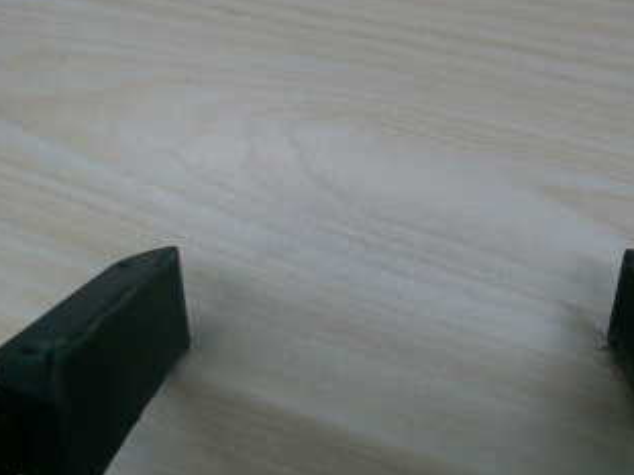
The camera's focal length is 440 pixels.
farther object (pixel (229, 308) | pixel (508, 17)) ... pixel (508, 17)
pixel (296, 343) camera distance (inches) ... 4.0
pixel (200, 217) camera depth (inches) ... 4.7
measured depth of pixel (480, 302) (inches) ... 4.0
